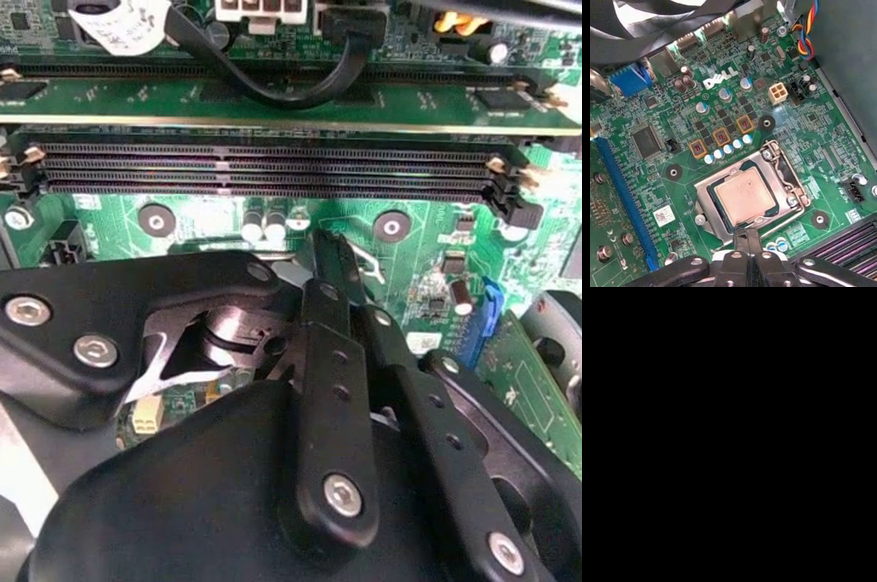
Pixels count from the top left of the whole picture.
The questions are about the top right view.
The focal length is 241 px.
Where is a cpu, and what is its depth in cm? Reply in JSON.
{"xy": [745, 197], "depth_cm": 16.2}
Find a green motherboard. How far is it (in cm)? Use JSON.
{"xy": [658, 105], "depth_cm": 18.0}
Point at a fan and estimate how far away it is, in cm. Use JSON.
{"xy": [649, 40], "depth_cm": 12.7}
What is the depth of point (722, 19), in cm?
18.1
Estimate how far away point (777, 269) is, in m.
0.087
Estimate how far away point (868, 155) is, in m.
0.176
